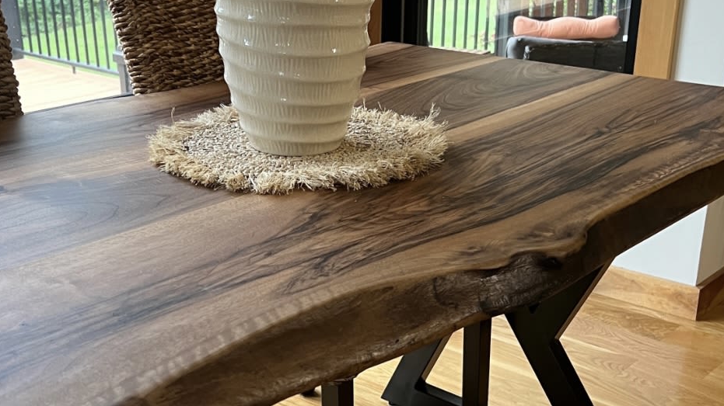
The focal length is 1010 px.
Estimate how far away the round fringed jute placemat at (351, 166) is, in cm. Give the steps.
Opposite edges: (148, 148), (447, 148)
Physical size ≈ 39.3 cm
Size in pixels = 447 - 148 = 299 px
Depth = focal length * physical size / size in pixels = 1010 * 39.3 / 299 = 132.8 cm
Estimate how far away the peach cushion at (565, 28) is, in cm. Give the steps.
Opposite edges: (512, 28), (619, 28)
Physical size ≈ 29.3 cm
Size in pixels = 619 - 512 = 107 px
Depth = focal length * physical size / size in pixels = 1010 * 29.3 / 107 = 276.6 cm
